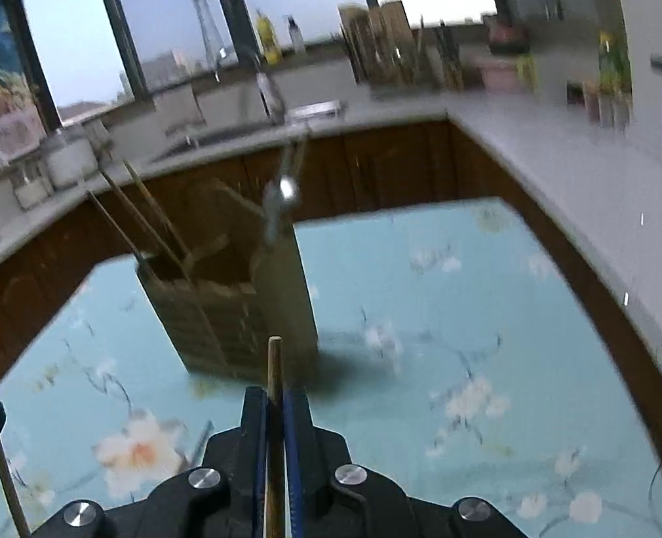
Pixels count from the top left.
what is distance of the spot at [379, 240] to the camera
Tell me briefly. It's roughly 0.60 metres from the lens.
Distance from the spot at [286, 245] to the spot at [179, 445]? Tell me briefly. roughly 0.21 metres
distance from camera to the spot at [179, 445]? Tell me briefly. Around 0.33 metres.
What's the range from the camera to the spot at [257, 97]? Tell me briefly. Somewhere near 1.74 metres.
Based on this photo, what's the distance between the spot at [12, 167] and the spot at [411, 130]? Tell me briefly. Just about 1.84 metres.
